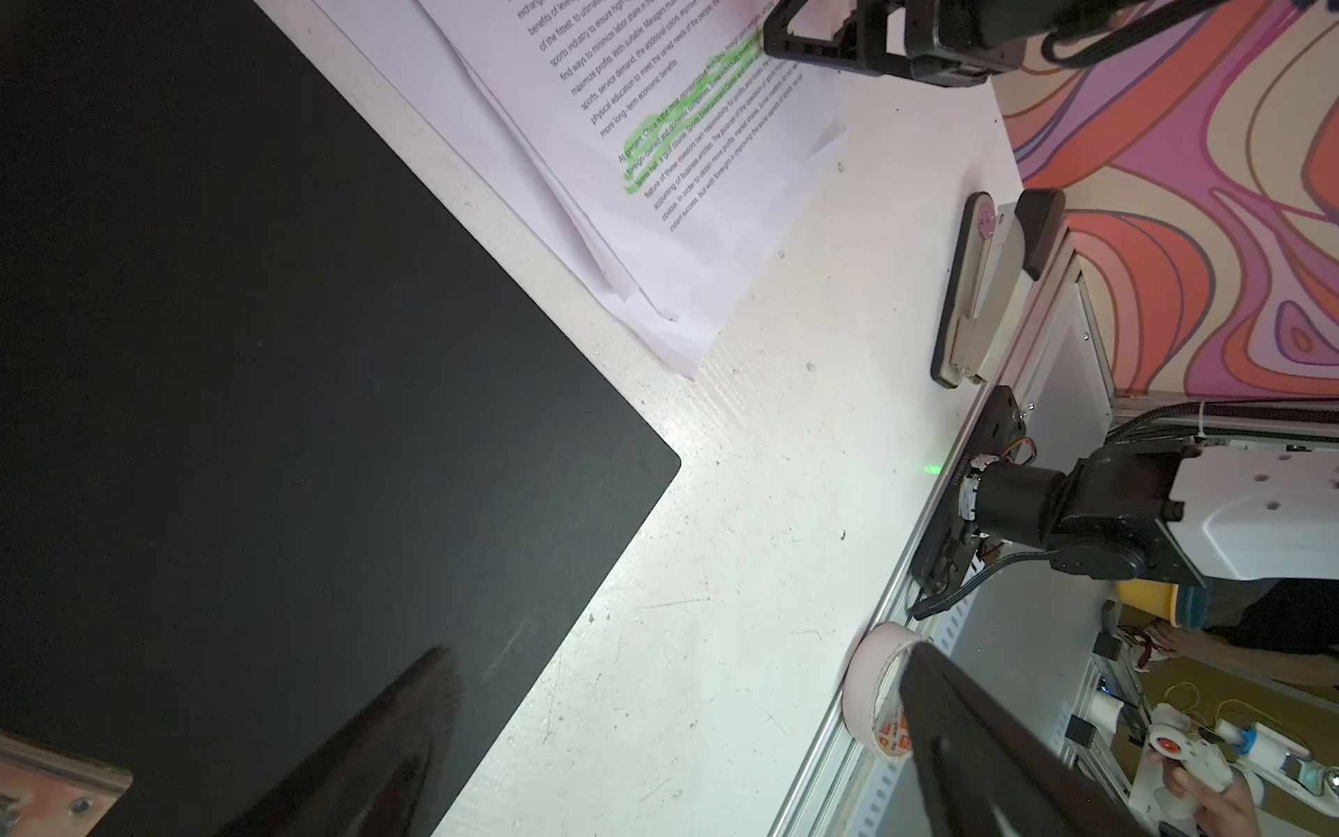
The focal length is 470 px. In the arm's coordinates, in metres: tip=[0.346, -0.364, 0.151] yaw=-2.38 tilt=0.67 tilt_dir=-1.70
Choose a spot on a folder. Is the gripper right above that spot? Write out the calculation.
Folder: at (253, 363)
Where the gripper would land: (506, 517)
Error right in the image ≈ -0.082 m
Error up in the image ≈ 0.062 m
Image right, in the arm's axes = (cos(yaw), sin(yaw)) = (cos(-2.38), sin(-2.38)) = (-0.724, -0.690)
Image up, in the arm's axes = (-sin(yaw), cos(yaw)) = (0.690, -0.724)
Move = error right × image right + error up × image up = -0.082 × (-0.724, -0.690) + 0.062 × (0.690, -0.724) = (0.102, 0.012) m
New position = tip + move = (0.346, -0.364) + (0.102, 0.012) = (0.448, -0.352) m
Distance to move = √(0.102² + 0.012²) = 0.103 m
Lined up (within 0.02 m)? 0.103 ≥ 0.02, so no
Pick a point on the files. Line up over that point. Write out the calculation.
Files: at (689, 182)
Where the gripper would land: (506, 517)
Error right in the image ≈ 0.095 m
Error up in the image ≈ 0.154 m
Image right, in the arm's axes = (cos(yaw), sin(yaw)) = (cos(-2.38), sin(-2.38)) = (-0.724, -0.690)
Image up, in the arm's axes = (-sin(yaw), cos(yaw)) = (0.690, -0.724)
Move = error right × image right + error up × image up = 0.095 × (-0.724, -0.690) + 0.154 × (0.690, -0.724) = (0.037, -0.177) m
New position = tip + move = (0.346, -0.364) + (0.037, -0.177) = (0.383, -0.541) m
Distance to move = √(0.037² + (-0.177)²) = 0.181 m
Lined up to begin with (within 0.02 m)? 0.181 ≥ 0.02, so no
